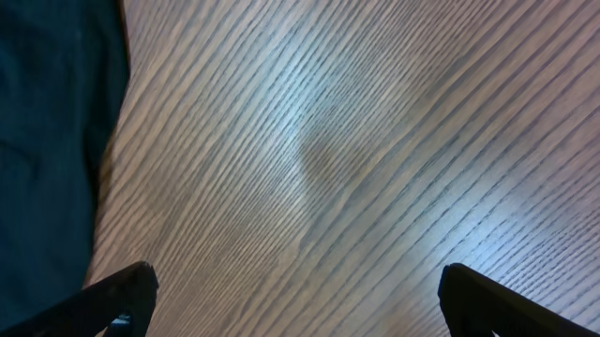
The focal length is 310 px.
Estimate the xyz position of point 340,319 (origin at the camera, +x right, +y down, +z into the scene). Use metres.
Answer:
(0.034, 0.118, 0.234)

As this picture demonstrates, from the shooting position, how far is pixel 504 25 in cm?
17.0

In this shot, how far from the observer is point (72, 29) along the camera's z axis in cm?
22.3

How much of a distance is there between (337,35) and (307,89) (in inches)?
1.50

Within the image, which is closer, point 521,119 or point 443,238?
point 521,119

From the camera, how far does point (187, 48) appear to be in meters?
0.211

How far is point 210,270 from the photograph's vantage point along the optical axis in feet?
0.818

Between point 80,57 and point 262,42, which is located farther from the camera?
point 80,57

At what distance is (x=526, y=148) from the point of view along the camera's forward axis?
0.181 metres

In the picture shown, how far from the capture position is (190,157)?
0.230 meters

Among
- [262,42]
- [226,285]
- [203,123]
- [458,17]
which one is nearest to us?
[458,17]

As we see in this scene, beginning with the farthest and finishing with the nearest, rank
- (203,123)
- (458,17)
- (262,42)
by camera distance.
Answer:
(203,123)
(262,42)
(458,17)

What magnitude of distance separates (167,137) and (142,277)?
0.532 feet

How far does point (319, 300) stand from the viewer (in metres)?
0.235

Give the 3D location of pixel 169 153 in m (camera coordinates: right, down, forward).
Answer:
(-0.098, -0.010, 0.233)

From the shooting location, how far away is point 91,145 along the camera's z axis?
0.245 metres

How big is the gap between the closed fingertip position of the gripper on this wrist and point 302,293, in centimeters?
15.6

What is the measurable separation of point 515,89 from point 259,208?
0.593 feet

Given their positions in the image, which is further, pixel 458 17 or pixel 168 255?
pixel 168 255

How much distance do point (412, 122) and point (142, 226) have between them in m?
0.226

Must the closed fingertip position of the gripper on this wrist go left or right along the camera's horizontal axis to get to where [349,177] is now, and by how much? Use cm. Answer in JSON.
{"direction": "right", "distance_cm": 3.6}

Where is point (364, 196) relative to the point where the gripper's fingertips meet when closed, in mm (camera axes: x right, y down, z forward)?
(46, -15, 114)

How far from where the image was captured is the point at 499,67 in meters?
0.175

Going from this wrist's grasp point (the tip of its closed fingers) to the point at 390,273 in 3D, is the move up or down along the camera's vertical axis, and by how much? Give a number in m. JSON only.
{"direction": "down", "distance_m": 0.042}

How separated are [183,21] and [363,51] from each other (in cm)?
12.4

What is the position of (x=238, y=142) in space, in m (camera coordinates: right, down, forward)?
(-0.042, -0.018, 0.219)

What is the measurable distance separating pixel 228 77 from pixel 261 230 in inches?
4.51
